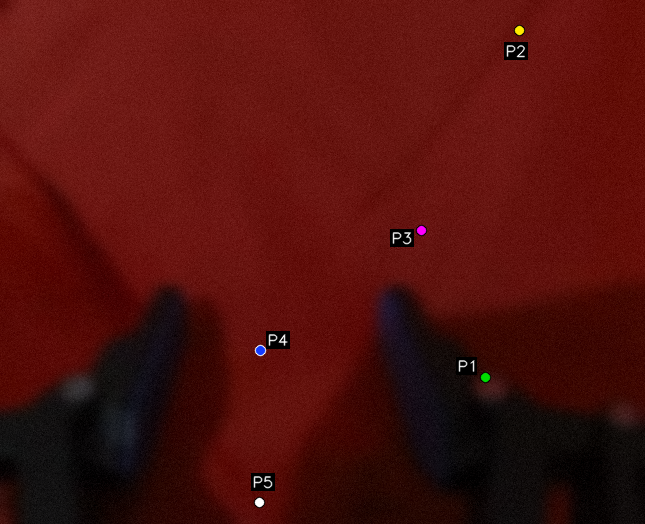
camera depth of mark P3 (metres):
0.119
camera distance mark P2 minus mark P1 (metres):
0.030
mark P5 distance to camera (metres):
0.106
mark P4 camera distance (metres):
0.121
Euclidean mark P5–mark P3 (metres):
0.081
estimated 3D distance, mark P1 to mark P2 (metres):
0.096
